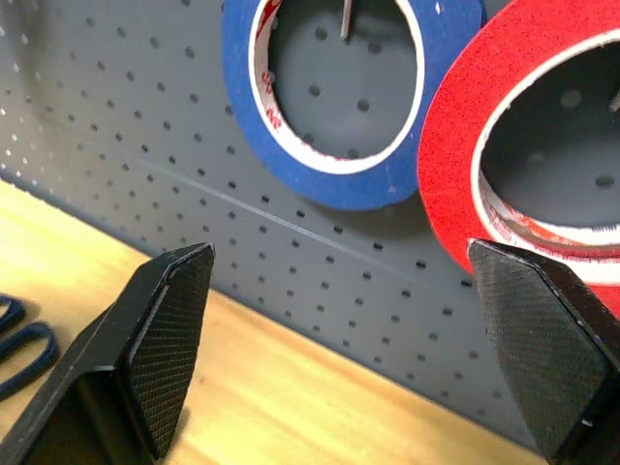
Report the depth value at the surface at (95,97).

I'd say 27.1 centimetres.

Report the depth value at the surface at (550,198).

I'd say 14.8 centimetres.

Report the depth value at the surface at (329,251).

I'd say 24.2 centimetres.

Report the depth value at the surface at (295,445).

I'd say 23.8 centimetres.

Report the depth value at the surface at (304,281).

I'd say 27.5 centimetres.

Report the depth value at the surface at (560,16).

I'd say 10.0 centimetres.

